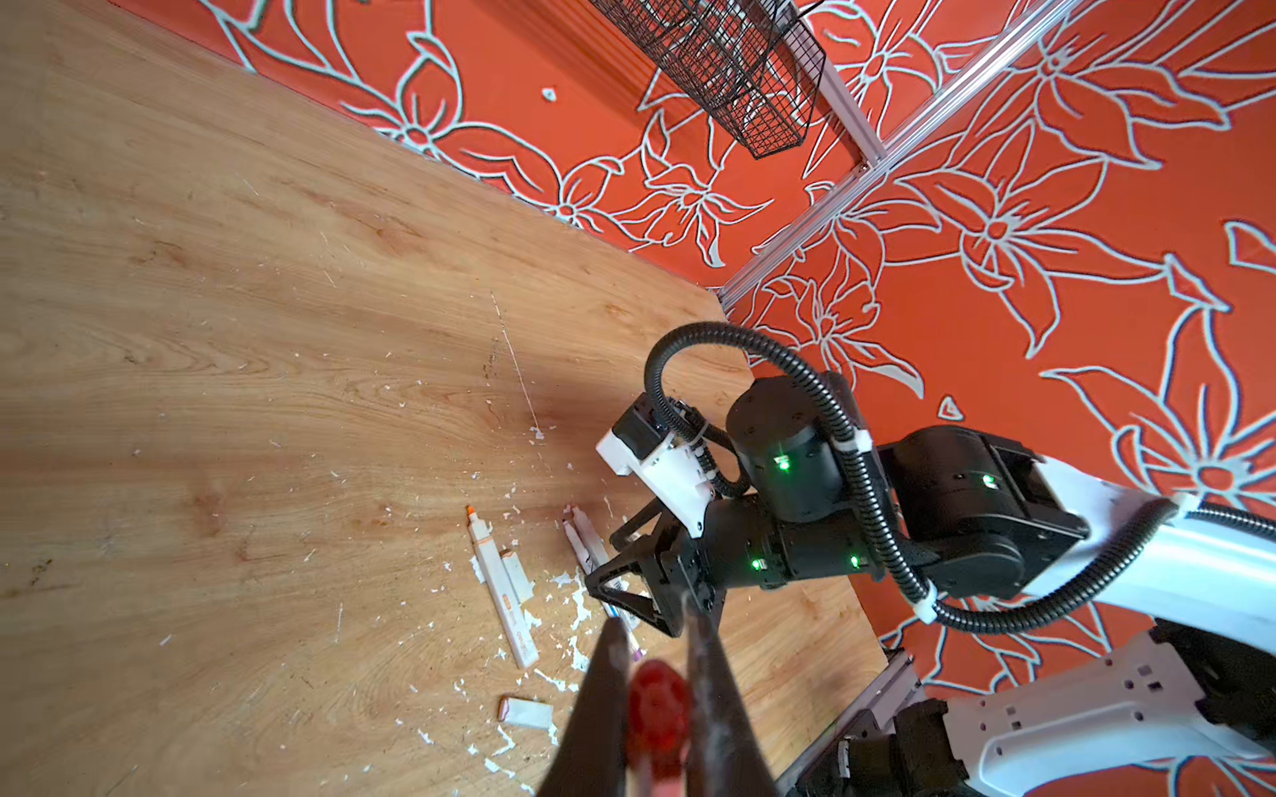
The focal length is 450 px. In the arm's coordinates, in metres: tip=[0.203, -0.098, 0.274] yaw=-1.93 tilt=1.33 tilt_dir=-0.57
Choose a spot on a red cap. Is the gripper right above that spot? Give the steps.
Red cap: at (660, 705)
Going straight down, the gripper lands at: (321, 779)
Gap right in the image ≈ -0.006 m (measured parallel to the ground, though from here the point appears right of the landing spot)
Gap up in the image ≈ -0.013 m (measured parallel to the ground, though from here the point appears above the landing spot)
Image right, in the arm's axes = (cos(yaw), sin(yaw)) = (cos(-1.93), sin(-1.93)) = (-0.352, -0.936)
Image up, in the arm's axes = (-sin(yaw), cos(yaw)) = (0.936, -0.352)
Move = gap right × image right + gap up × image up = -0.006 × (-0.352, -0.936) + (-0.013) × (0.936, -0.352) = (-0.010, 0.010) m
Target = tip + move = (0.203, -0.098) + (-0.010, 0.010) = (0.193, -0.088) m
Distance to move = √((-0.010)² + 0.010²) = 0.014 m
Lined up (within 0.02 m)? 0.014 < 0.02, so yes
